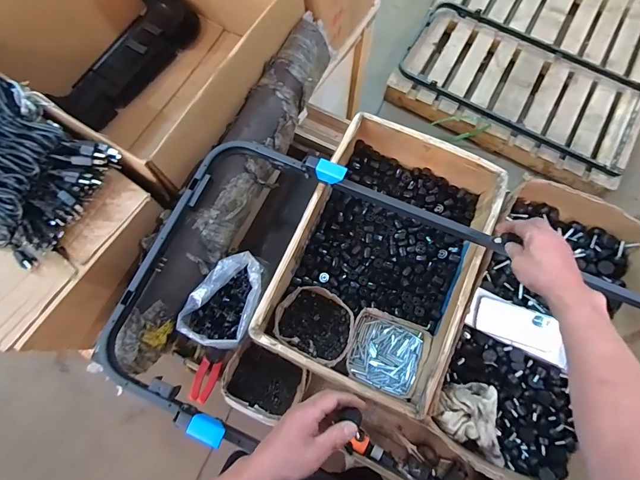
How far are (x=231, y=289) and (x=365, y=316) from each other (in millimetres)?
291

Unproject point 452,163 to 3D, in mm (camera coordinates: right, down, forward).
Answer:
(286, -164, 780)

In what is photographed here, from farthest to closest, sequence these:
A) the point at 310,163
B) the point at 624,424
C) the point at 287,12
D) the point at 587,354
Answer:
the point at 287,12 → the point at 310,163 → the point at 587,354 → the point at 624,424

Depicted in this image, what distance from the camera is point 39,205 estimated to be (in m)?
0.631

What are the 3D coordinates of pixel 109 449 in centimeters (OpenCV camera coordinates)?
(-89.4, 88.9, 153.9)

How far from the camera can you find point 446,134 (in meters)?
1.668

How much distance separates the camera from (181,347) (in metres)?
0.834

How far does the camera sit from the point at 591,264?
0.804 m

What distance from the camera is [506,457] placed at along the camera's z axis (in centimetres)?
70.1

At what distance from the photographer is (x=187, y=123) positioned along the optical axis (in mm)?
680

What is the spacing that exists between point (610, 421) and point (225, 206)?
642 millimetres

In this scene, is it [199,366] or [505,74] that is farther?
[505,74]

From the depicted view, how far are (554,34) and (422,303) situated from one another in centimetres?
173.3

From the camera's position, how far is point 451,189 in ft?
2.828

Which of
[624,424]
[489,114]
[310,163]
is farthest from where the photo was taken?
[489,114]

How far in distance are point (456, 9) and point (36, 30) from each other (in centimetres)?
171.5

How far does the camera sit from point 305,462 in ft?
1.488

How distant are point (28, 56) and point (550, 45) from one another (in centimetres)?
205.3

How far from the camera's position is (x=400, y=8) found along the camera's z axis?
1.867 metres

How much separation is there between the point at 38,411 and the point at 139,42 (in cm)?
150.0

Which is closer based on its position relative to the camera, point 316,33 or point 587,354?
point 587,354

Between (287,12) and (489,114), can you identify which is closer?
(287,12)

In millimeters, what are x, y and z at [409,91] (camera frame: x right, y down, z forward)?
(417, -691, 1682)
